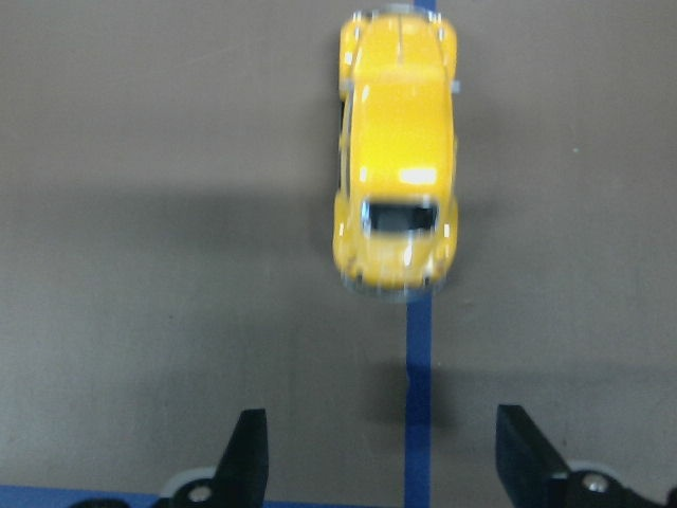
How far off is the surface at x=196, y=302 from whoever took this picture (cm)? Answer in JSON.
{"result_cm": 20.7}
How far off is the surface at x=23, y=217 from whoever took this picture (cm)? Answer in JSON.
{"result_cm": 21.1}
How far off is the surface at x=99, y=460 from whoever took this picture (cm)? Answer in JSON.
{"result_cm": 19.9}
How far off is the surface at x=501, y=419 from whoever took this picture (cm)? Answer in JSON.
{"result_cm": 14.4}
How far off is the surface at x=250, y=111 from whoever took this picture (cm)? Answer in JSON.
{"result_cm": 21.7}
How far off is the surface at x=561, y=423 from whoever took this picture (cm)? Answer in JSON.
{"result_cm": 19.9}
